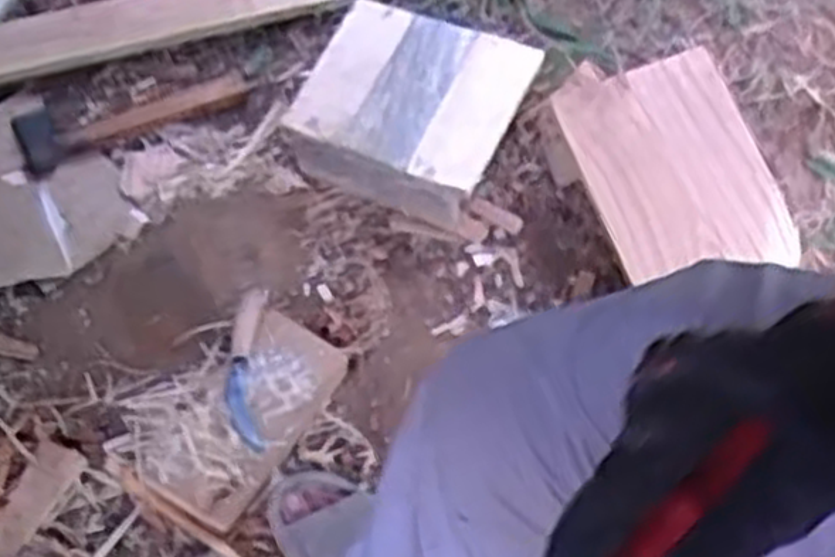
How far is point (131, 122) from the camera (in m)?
1.558
